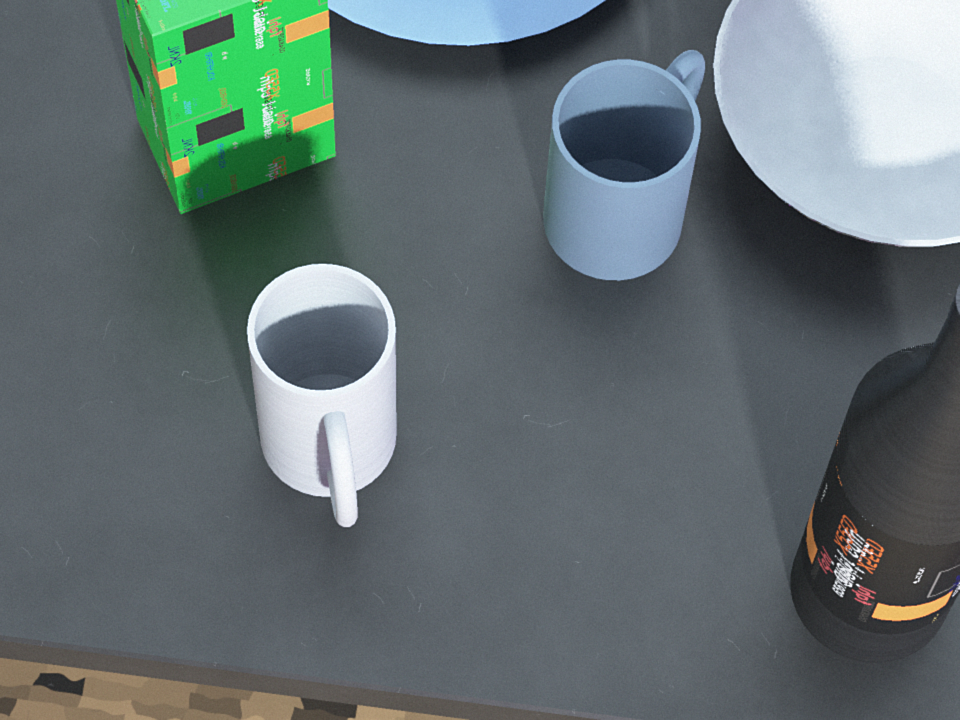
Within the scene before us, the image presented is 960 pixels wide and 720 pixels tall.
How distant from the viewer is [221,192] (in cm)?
134.6

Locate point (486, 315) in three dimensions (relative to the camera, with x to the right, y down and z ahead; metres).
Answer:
(0.003, -0.022, 1.328)

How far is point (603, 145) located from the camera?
1.350 m

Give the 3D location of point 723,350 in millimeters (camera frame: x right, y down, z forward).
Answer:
(120, -5, 1323)

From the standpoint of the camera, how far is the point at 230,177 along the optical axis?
4.386ft

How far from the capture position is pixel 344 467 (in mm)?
1190

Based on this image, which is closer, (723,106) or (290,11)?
(290,11)

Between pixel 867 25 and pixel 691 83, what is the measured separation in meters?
0.122

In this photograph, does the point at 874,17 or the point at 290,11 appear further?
the point at 874,17

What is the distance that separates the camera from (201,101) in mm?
1263

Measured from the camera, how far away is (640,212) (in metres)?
1.276

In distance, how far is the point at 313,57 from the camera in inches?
50.08

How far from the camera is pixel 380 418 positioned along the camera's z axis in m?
1.234

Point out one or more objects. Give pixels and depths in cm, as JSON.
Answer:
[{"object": "mug", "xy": [325, 351], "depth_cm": 128.4}]

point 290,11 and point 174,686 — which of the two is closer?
point 290,11

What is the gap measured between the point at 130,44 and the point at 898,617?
0.451 meters

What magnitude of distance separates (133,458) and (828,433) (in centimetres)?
33.7

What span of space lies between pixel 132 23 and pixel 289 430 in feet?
0.669
